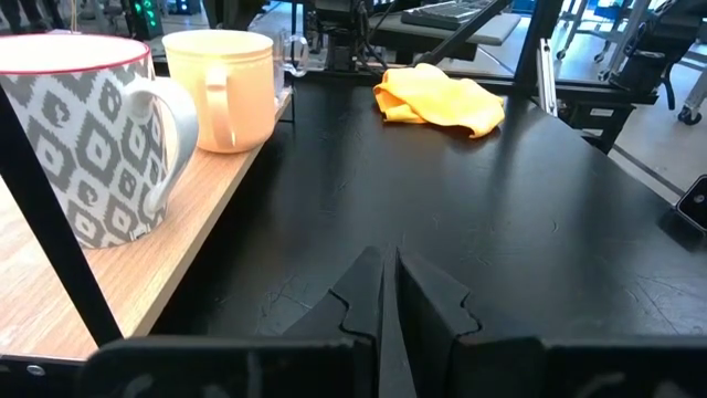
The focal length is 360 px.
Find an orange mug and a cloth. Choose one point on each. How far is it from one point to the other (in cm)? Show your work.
Orange mug: pixel (221, 90), depth ≈ 25.4 cm
Cloth: pixel (435, 98), depth ≈ 55.3 cm
Offset in the image plane ≈ 23.3 cm
Depth offset = 55.3 - 25.4 = 29.9 cm
Total distance = sqrt(offset in the image plane^2 + depth offset^2) = sqrt(23.3^2 + 29.9^2) = 37.9 cm
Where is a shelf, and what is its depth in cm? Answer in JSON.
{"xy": [132, 289], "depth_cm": 16.0}
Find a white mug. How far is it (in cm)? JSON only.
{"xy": [76, 139], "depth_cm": 14.4}
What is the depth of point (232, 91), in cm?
27.1
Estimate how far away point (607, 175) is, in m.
0.44
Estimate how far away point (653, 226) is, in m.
0.35
